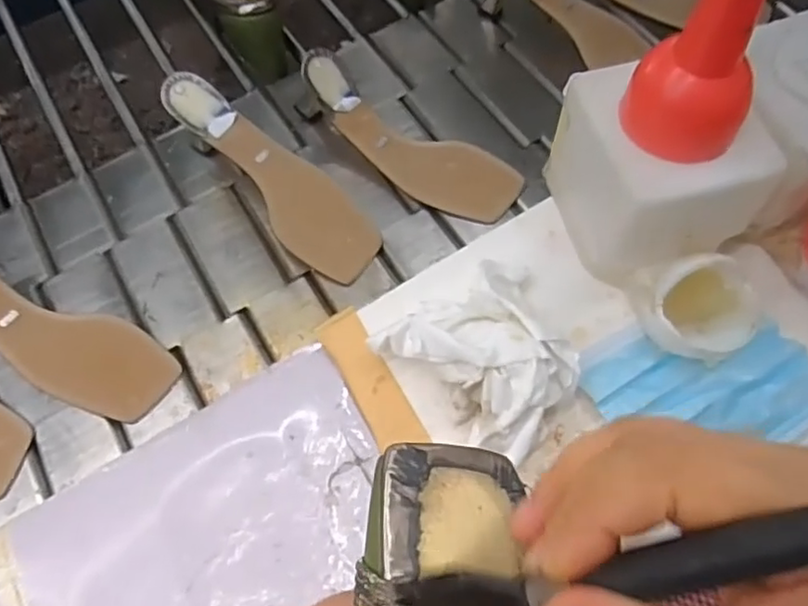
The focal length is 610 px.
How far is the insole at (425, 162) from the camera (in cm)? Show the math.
Edges: (301, 66), (516, 201)
Physical size ~ 23.2 cm
Size in the image = sqrt((516 - 301)**2 + (201 - 66)**2) = 254 px
Depth = focal length * physical size / size in the image = 610 * 23.2 / 254 = 55.7 cm
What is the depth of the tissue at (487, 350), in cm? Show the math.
Edges: (389, 324), (522, 460)
Physical size ~ 12.9 cm
Size in the image = sqrt((522 - 389)**2 + (460 - 324)**2) = 190 px
Depth = focal length * physical size / size in the image = 610 * 12.9 / 190 = 41.4 cm
